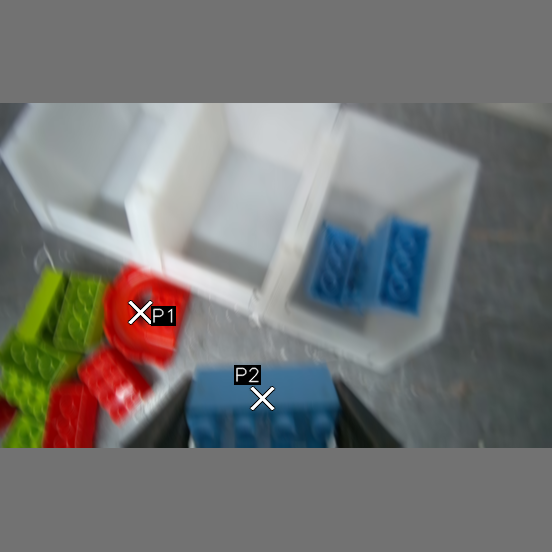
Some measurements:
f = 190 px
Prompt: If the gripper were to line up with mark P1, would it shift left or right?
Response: Left

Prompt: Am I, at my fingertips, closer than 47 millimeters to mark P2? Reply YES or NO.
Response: YES

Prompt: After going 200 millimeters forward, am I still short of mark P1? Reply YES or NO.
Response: NO

